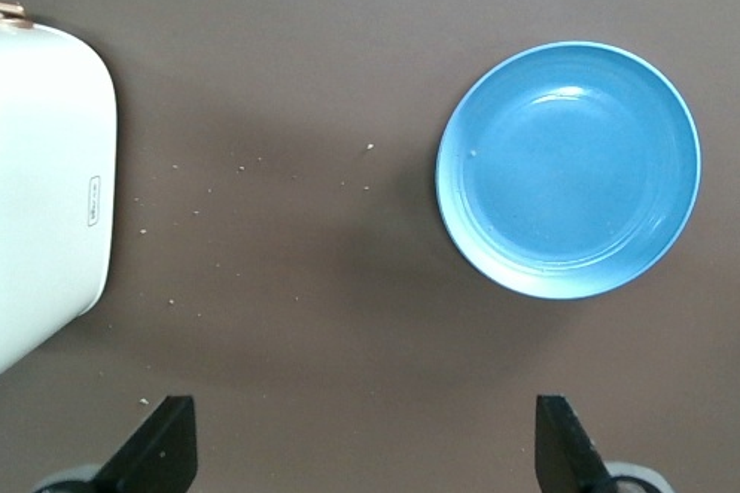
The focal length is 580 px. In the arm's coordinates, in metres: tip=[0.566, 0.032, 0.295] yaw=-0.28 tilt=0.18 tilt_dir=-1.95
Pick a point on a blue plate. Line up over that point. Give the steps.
Blue plate: at (569, 167)
Where the gripper would land: (396, 168)
Gap right in the image ≈ 0.134 m
Gap up in the image ≈ -0.001 m
Image right, in the arm's axes = (cos(yaw), sin(yaw)) = (cos(-0.28), sin(-0.28)) = (0.961, -0.276)
Image up, in the arm's axes = (-sin(yaw), cos(yaw)) = (0.276, 0.961)
Move = gap right × image right + gap up × image up = 0.134 × (0.961, -0.276) + (-0.001) × (0.276, 0.961) = (0.128, -0.038) m
Target = tip + move = (0.566, 0.032) + (0.128, -0.038) = (0.694, -0.006) m
Distance to move = √(0.128² + (-0.038)²) = 0.134 m
Lined up to begin with (within 0.02 m)? 0.134 ≥ 0.02, so no
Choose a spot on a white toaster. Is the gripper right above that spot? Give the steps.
White toaster: at (20, 109)
Where the gripper would land: (396, 168)
Gap right in the image ≈ -0.212 m
Gap up in the image ≈ 0.066 m
Image right, in the arm's axes = (cos(yaw), sin(yaw)) = (cos(-0.28), sin(-0.28)) = (0.961, -0.276)
Image up, in the arm's axes = (-sin(yaw), cos(yaw)) = (0.276, 0.961)
Move = gap right × image right + gap up × image up = -0.212 × (0.961, -0.276) + 0.066 × (0.276, 0.961) = (-0.186, 0.122) m
Target = tip + move = (0.566, 0.032) + (-0.186, 0.122) = (0.380, 0.154) m
Distance to move = √((-0.186)² + 0.122²) = 0.222 m
Lined up (within 0.02 m)? 0.222 ≥ 0.02, so no
